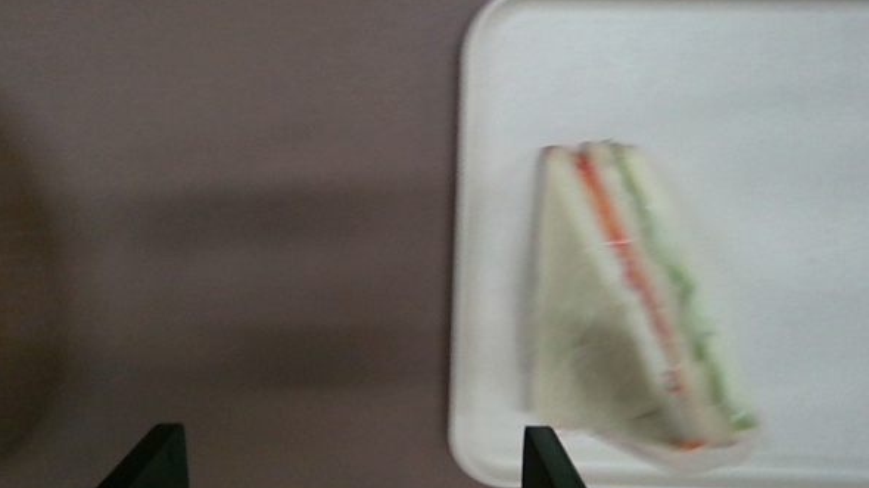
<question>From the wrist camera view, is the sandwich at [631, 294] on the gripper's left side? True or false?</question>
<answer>false</answer>
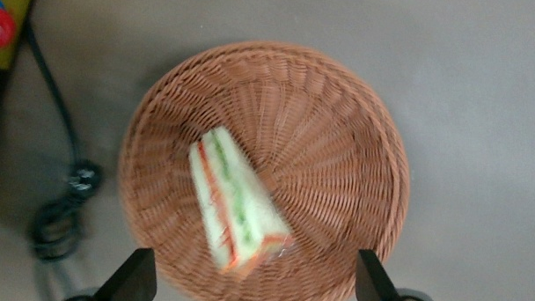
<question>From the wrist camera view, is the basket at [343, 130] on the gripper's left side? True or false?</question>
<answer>false</answer>
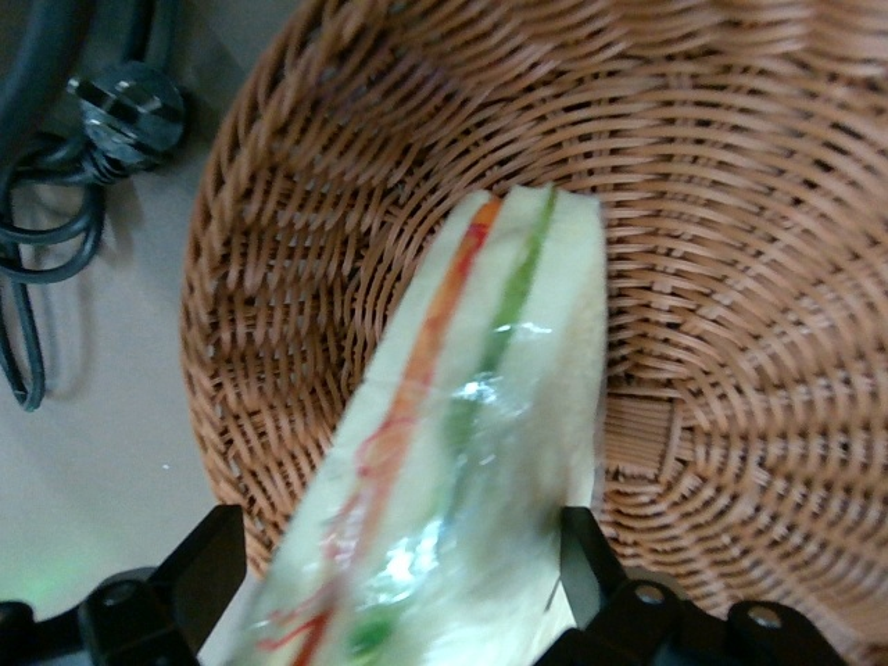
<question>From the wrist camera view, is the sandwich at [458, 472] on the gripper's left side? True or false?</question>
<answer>false</answer>
